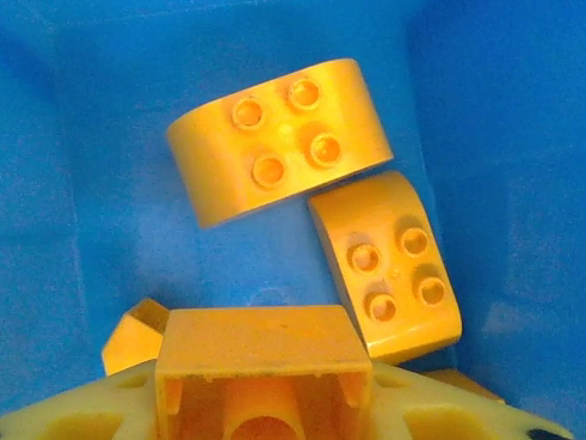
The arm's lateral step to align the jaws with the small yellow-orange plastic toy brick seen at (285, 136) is 0.7 cm right.
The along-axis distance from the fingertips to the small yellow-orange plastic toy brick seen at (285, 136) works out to 5.5 cm.
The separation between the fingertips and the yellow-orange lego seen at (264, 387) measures 1.9 cm.
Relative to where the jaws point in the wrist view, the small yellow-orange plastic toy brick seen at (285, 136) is 3.5 cm up.
